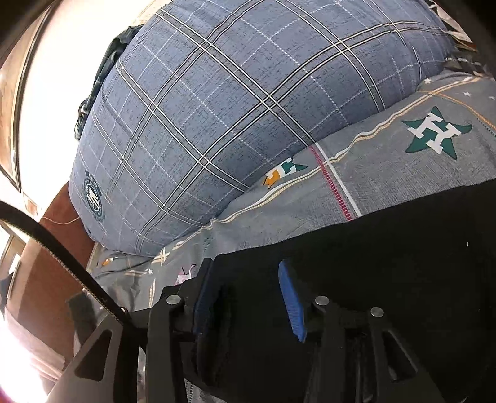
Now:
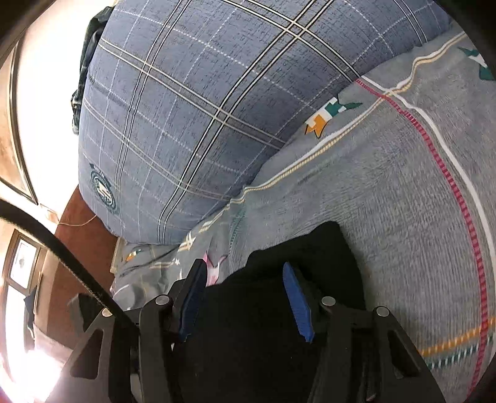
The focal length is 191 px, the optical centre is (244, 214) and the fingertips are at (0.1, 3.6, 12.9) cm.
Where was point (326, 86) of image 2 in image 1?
[285, 148]
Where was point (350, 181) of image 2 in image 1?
[282, 224]
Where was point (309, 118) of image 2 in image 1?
[269, 171]
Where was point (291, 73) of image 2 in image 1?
[259, 137]
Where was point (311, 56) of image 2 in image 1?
[276, 125]
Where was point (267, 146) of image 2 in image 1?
[234, 189]
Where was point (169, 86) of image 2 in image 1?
[167, 128]
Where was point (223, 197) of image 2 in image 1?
[195, 223]
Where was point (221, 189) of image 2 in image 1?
[195, 216]
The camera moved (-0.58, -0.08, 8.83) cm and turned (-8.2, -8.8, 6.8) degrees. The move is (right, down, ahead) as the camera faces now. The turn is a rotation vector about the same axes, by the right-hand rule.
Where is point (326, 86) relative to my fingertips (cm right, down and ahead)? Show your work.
Match in image 1: (285, 148)
Lens distortion: too large to triangulate
Estimated depth ≈ 18.5 cm
Right of the camera ≈ 10.3 cm
Down from the camera ≈ -16.1 cm
Offset = (right, down, depth) - fingertips = (10.3, -16.1, 18.5) - (0.1, 3.6, 12.9) = (10.2, -19.7, 5.6) cm
If I closed now, would that point be between the fingertips? no
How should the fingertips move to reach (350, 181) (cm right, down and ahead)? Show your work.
Match in image 1: (282, 224)
Lens distortion: too large to triangulate
Estimated depth ≈ 13.1 cm
Right of the camera ≈ 8.2 cm
Down from the camera ≈ -2.6 cm
Offset = (right, down, depth) - fingertips = (8.2, -2.6, 13.1) - (0.1, 3.6, 12.9) = (8.1, -6.2, 0.2) cm
If I closed now, would that point be between the fingertips? no
